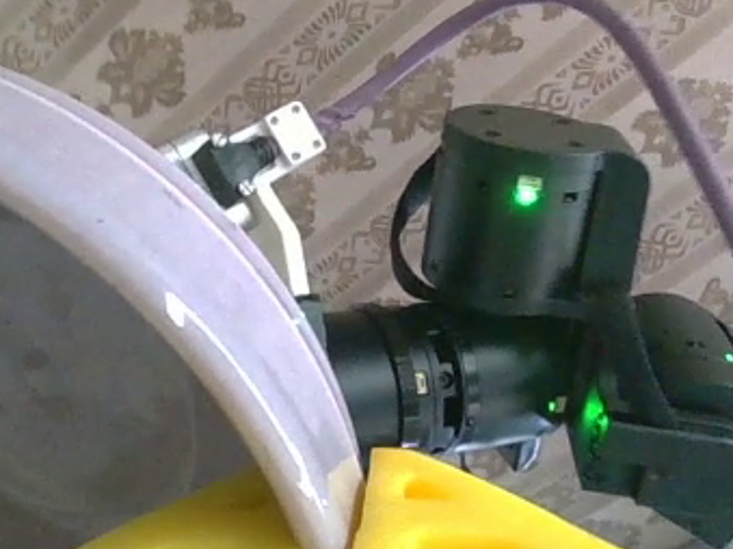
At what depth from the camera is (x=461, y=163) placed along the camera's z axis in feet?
0.915

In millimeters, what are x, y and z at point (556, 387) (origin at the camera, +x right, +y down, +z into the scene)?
(69, 40, 315)

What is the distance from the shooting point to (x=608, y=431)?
287 mm

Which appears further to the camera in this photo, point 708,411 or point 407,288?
point 407,288

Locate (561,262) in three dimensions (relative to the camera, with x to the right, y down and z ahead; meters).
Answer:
(0.065, -0.004, 0.286)

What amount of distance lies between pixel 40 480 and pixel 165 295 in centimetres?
7.8

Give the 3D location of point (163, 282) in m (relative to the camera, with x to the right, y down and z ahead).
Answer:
(-0.015, 0.001, 0.063)

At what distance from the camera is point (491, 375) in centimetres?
30.2

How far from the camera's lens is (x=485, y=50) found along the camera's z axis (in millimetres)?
583

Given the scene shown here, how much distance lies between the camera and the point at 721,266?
65.0 cm

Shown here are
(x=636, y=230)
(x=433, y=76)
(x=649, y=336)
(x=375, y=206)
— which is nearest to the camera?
(x=636, y=230)

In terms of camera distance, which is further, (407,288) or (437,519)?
(407,288)

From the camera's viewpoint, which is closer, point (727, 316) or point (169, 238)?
point (169, 238)

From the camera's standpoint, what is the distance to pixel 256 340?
0.236 feet

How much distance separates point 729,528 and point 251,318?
0.970 feet

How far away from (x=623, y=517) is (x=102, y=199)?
2.498 feet

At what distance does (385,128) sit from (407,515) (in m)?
0.547

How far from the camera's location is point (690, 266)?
0.651 meters

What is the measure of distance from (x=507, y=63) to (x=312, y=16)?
141 mm

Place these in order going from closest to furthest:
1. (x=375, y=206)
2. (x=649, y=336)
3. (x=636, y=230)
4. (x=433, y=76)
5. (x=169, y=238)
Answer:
(x=169, y=238)
(x=636, y=230)
(x=649, y=336)
(x=433, y=76)
(x=375, y=206)

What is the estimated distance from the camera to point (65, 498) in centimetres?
12.6

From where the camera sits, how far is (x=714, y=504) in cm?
30.5

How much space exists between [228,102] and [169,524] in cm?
55.5
